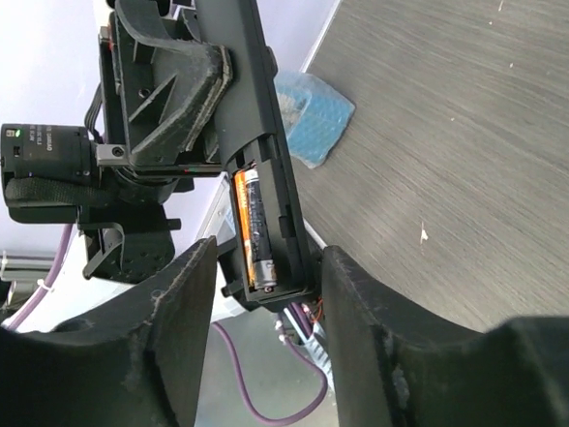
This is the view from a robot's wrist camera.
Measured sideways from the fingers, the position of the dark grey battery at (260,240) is 0.2 cm to the left.
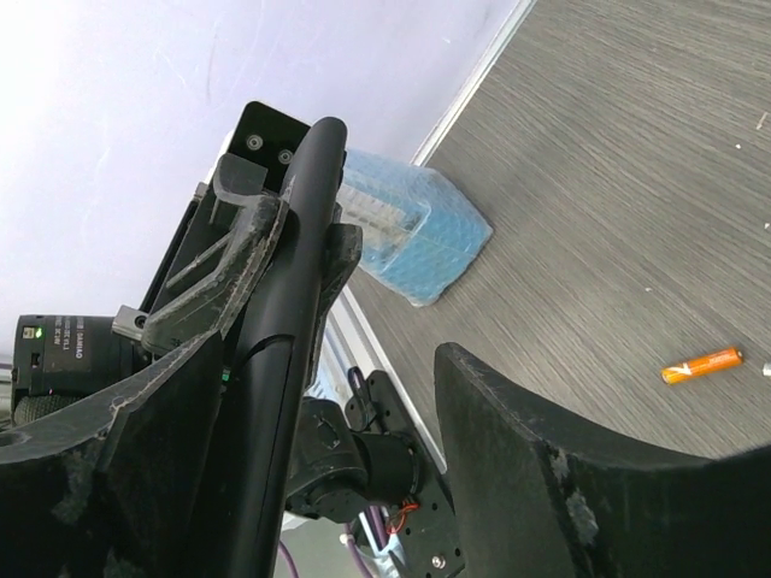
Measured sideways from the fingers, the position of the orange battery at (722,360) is 22.7 cm to the right.
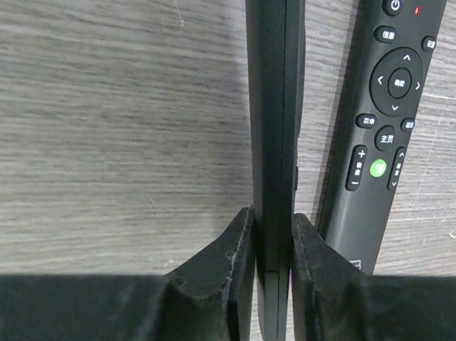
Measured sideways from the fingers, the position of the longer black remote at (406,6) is 5.6 cm to the right.
